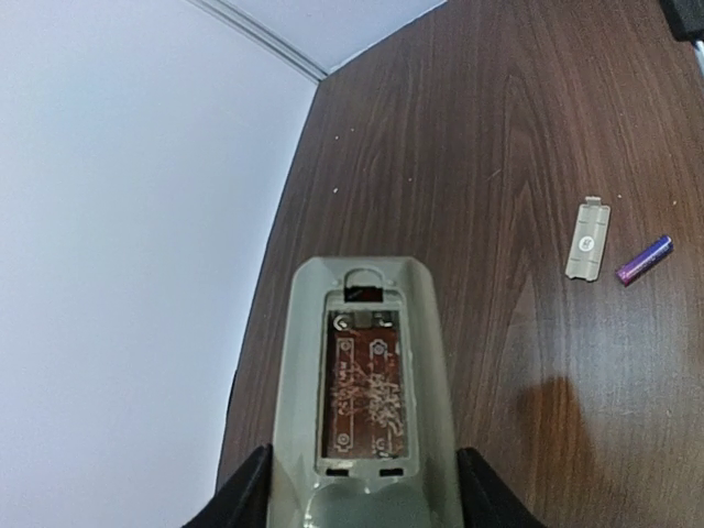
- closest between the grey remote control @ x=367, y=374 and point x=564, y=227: the grey remote control @ x=367, y=374
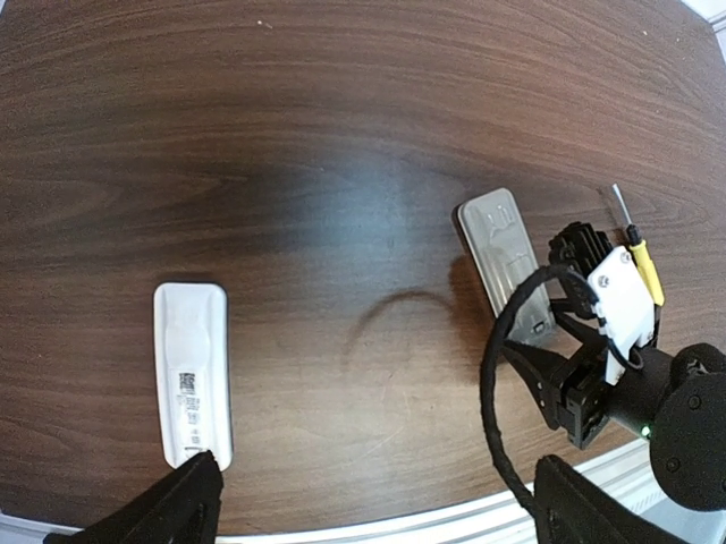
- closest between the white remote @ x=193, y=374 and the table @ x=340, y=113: the white remote
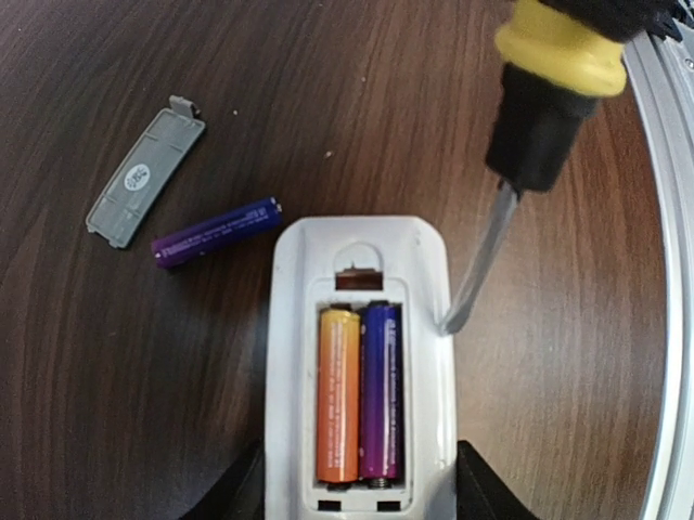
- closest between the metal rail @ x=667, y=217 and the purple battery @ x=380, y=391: the purple battery
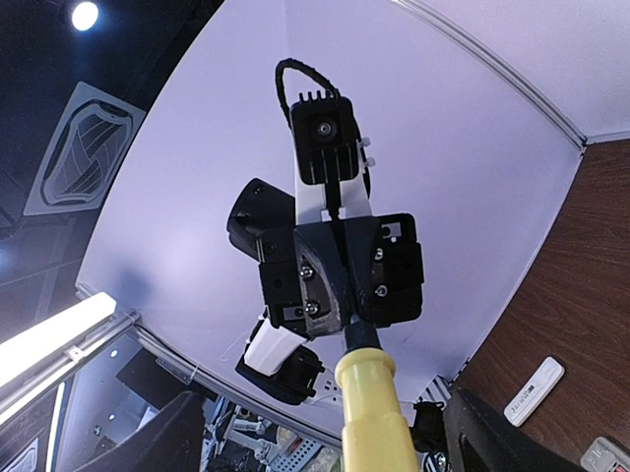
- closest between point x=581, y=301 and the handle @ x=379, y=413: the handle @ x=379, y=413
